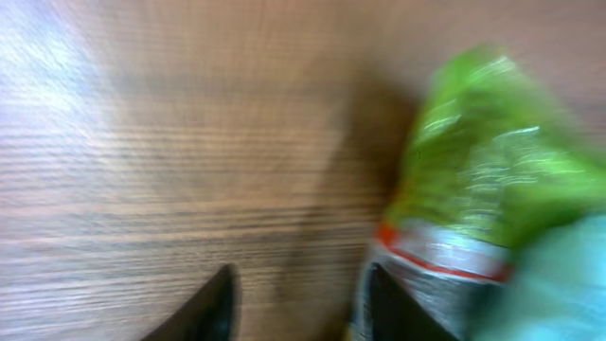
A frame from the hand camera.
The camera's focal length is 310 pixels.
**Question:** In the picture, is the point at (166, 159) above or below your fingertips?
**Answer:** above

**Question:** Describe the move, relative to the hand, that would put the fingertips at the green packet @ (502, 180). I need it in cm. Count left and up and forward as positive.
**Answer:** -6.2, +2.8, +1.3

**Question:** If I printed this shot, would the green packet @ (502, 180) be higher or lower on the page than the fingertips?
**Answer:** higher

